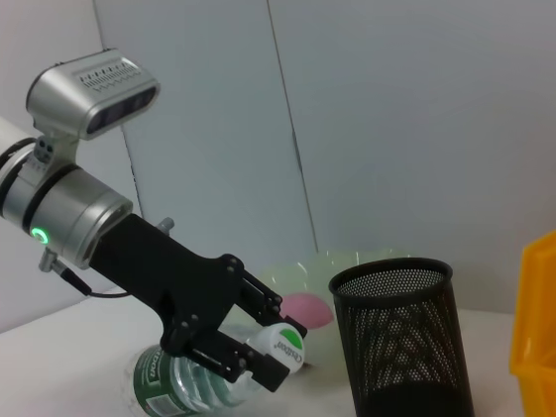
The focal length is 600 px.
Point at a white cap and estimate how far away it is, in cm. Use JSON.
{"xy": [279, 340], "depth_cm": 41.1}
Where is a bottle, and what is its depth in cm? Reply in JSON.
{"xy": [163, 384], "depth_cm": 46.4}
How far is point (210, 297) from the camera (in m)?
0.402
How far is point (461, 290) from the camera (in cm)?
59.4
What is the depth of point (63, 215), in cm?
40.7
